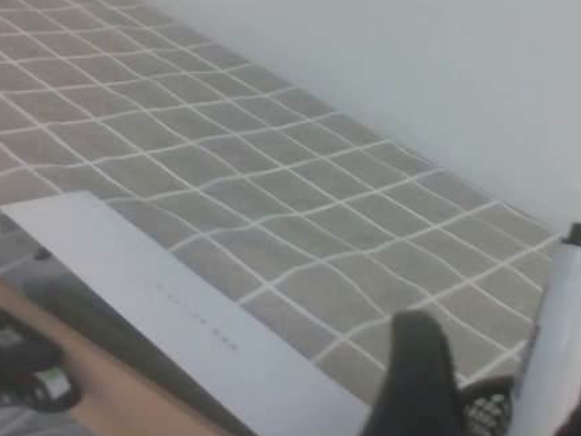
* **spatial distance the surface at <386, 81> to the surface at <214, 236>:** 24.4 centimetres
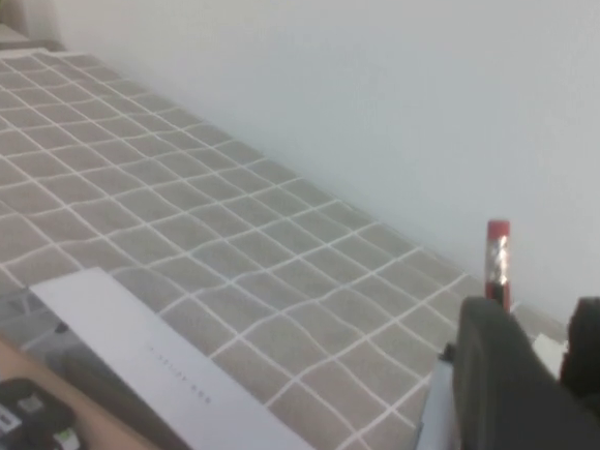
* **spatial distance the surface at <180, 378> to the surface at <440, 280>:** 25.9 centimetres
